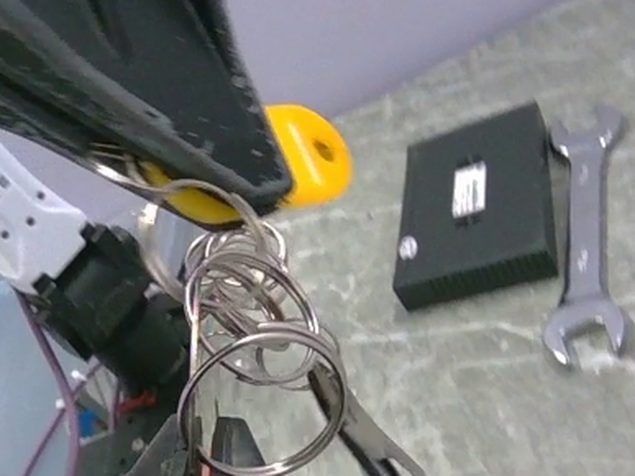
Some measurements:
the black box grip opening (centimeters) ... 10.2
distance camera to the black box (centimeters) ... 45.6
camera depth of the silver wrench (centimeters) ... 40.2
